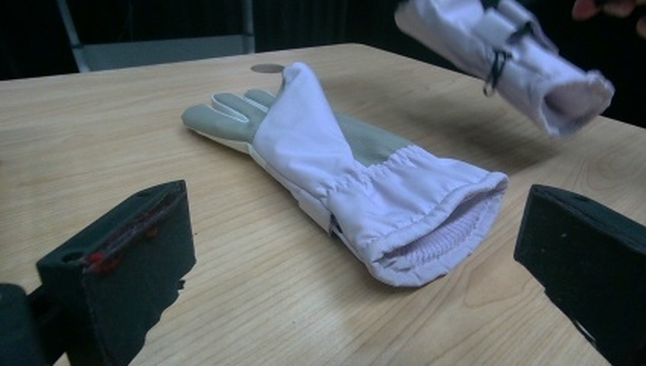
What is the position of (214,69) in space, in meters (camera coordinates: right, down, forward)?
(-0.149, -0.156, 0.450)

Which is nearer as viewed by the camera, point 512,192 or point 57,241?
point 57,241

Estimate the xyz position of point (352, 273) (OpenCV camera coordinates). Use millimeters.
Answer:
(15, 46, 168)

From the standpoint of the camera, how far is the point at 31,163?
0.760ft

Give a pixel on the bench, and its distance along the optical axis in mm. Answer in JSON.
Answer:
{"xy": [98, 124], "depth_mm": 291}

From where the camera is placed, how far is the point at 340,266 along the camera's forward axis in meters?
0.172

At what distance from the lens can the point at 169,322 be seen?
0.457 ft

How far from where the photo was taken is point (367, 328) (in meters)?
0.143

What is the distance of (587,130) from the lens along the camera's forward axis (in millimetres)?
347

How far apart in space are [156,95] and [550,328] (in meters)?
0.388

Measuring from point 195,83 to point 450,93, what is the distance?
0.316 m

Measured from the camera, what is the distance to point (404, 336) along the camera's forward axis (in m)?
0.141

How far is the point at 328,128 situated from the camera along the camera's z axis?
0.701 ft

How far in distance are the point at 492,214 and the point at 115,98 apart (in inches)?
14.38

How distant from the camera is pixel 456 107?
1.246ft

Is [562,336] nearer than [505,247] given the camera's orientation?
Yes

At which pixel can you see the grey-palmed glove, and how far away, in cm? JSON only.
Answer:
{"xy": [343, 170], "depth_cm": 18.6}

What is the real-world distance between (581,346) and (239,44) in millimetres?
944
